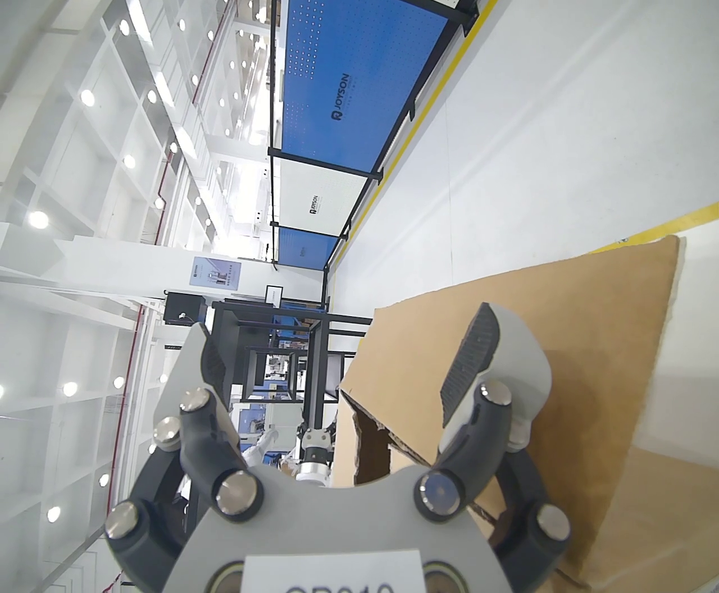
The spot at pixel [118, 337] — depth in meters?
4.78
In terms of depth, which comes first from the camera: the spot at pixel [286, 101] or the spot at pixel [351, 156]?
spot at pixel [286, 101]
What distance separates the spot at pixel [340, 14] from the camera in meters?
1.45
